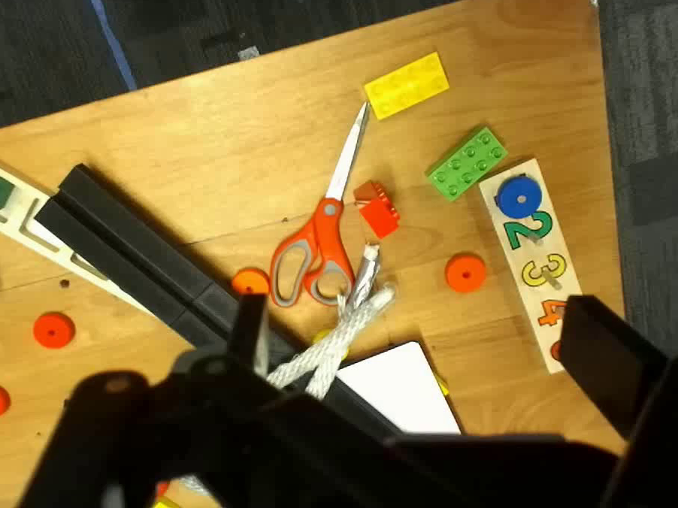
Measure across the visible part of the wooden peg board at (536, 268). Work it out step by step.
True size ≈ 5.5 cm
Opposite edges: (513, 277), (570, 256)
Size in pixels = sqrt((570 - 513)^2 + (277 - 256)^2) = 61 px
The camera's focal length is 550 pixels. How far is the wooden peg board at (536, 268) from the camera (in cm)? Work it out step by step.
Depth = focal length * true size / size in pixels = 550 * 5.5 / 61 = 49.6 cm
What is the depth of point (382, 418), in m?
0.54
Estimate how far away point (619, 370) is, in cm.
13.1
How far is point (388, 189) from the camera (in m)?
0.50
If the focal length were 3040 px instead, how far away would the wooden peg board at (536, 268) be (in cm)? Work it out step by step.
Depth = focal length * true size / size in pixels = 3040 * 5.5 / 61 = 274.1 cm
